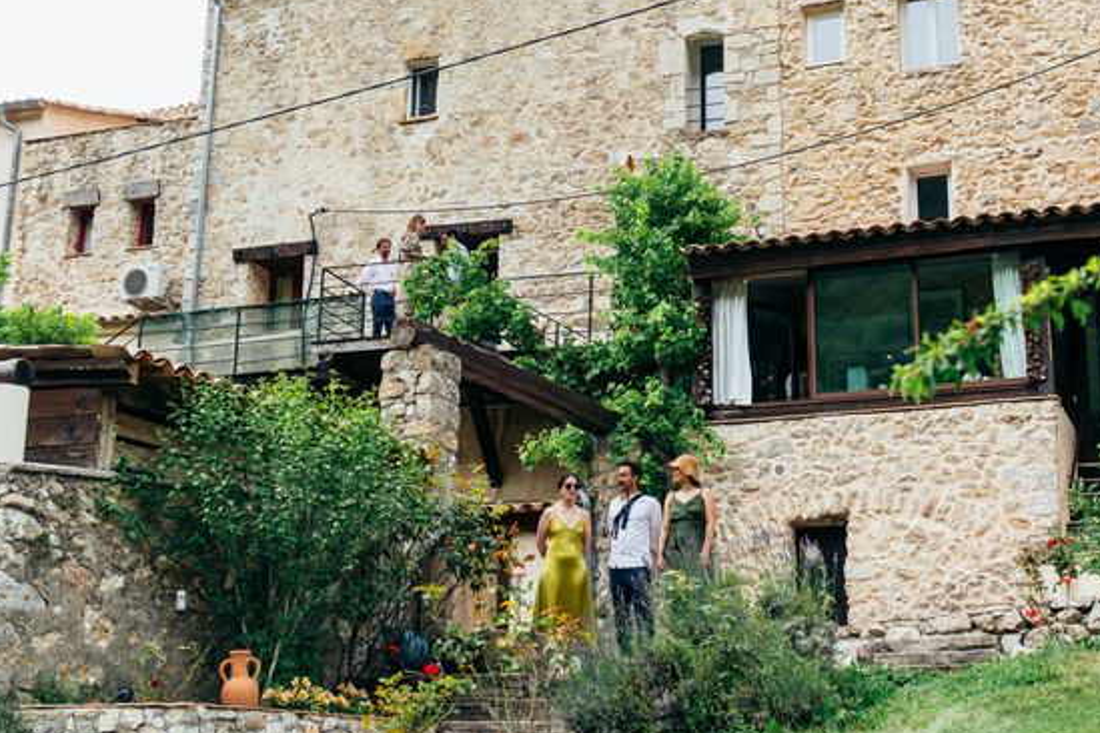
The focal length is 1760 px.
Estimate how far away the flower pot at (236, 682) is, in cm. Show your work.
Endpoints: (239, 648), (239, 708)
Real size ~ 38.5 cm
Apparent size = 708 - 648 = 60 px
Distance from the camera = focal length * real size / apparent size = 1760 * 38.5 / 60 = 1129.3 cm
